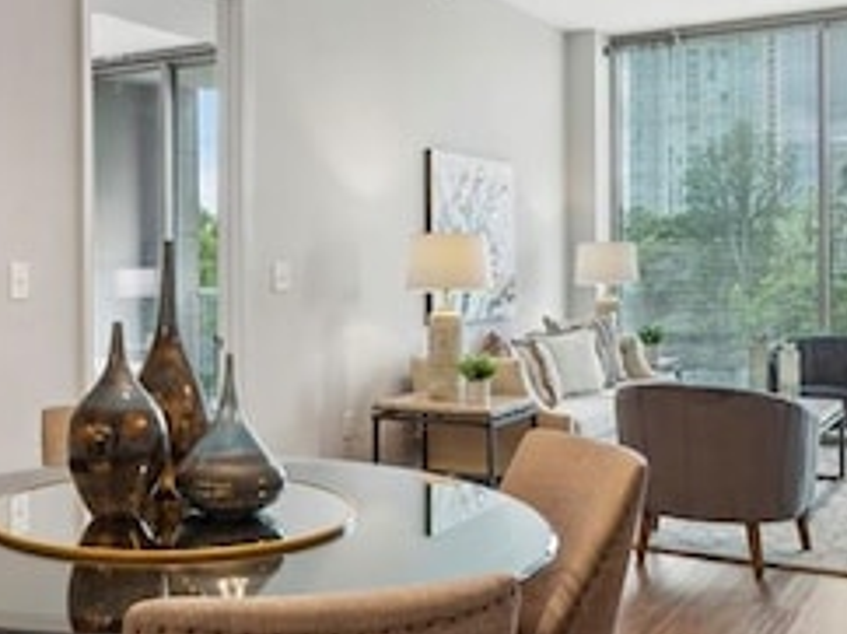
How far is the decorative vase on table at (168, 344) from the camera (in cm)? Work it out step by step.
Edges: (160, 242), (197, 441)
Actual size ≈ 36.4 cm
Size in the image = √((197 − 160)² + (441 − 242)²) = 202 px
Focal length ≈ 1160 px
Depth = focal length × actual size / size in the image = 1160 × 36.4 / 202 = 209.0 cm
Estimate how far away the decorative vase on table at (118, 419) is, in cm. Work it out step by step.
Edges: (118, 323), (118, 544)
Actual size ≈ 35.3 cm
Size in the image = 544 − 323 = 221 px
Depth = focal length × actual size / size in the image = 1160 × 35.3 / 221 = 185.3 cm
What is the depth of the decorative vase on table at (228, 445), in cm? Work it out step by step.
Edges: (223, 357), (280, 495)
Actual size ≈ 24.6 cm
Size in the image = √((280 − 223)² + (495 − 357)²) = 149 px
Depth = focal length × actual size / size in the image = 1160 × 24.6 / 149 = 191.5 cm
